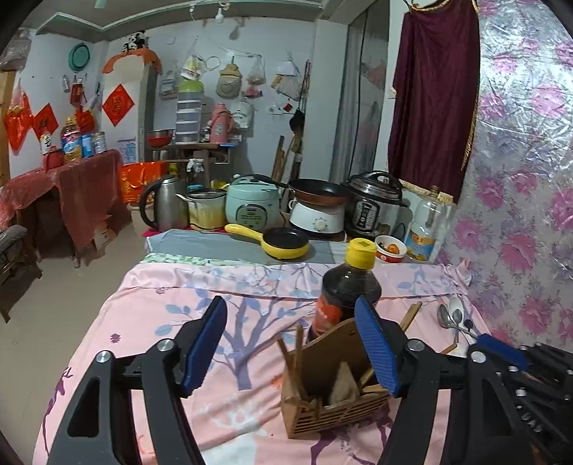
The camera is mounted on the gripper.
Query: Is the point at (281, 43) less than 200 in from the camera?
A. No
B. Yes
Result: B. Yes
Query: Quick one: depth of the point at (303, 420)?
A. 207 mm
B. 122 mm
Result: A. 207 mm
